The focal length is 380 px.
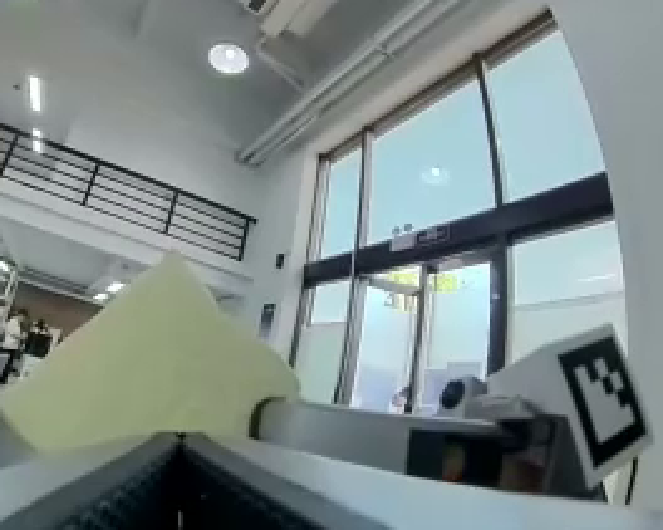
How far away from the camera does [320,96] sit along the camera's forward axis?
4.56 m

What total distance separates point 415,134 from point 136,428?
4.46 m

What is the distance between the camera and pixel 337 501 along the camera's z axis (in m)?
0.08

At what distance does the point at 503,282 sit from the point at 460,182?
1044 millimetres

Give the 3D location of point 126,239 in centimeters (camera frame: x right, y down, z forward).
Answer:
(-250.3, -31.4, 425.1)

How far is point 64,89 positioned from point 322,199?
3859mm

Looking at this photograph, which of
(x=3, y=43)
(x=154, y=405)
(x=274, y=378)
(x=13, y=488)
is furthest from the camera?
(x=3, y=43)

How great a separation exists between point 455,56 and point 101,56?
438.3 cm

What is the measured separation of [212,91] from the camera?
5.22 m

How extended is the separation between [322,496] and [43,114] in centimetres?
582.0

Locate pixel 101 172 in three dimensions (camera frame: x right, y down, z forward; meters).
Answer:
(-2.908, -1.257, 4.227)

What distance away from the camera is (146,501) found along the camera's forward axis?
0.08 m

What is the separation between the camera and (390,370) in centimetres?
366.3

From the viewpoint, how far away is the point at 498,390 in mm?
216

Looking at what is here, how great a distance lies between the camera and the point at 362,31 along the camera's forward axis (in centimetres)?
431.8

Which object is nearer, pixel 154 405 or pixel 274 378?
pixel 154 405

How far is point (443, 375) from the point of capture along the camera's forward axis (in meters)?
3.23

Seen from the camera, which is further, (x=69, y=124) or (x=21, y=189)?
(x=69, y=124)

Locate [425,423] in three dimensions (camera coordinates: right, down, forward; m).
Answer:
(0.042, 0.064, 0.162)

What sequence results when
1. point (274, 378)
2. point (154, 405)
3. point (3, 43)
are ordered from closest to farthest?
1. point (154, 405)
2. point (274, 378)
3. point (3, 43)

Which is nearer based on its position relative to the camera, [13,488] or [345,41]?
[13,488]

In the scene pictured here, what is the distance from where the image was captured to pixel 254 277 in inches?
205.03

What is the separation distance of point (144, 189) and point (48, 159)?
1.38 meters
